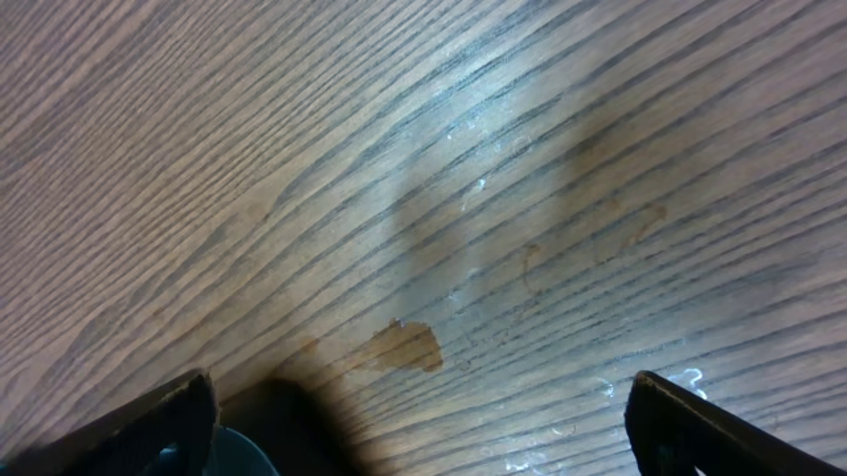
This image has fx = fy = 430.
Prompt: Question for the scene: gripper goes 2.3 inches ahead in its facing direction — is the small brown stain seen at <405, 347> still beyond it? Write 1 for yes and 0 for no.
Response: 1

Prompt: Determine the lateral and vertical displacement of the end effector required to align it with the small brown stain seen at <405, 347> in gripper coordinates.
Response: 0.3 inches left, then 2.0 inches down

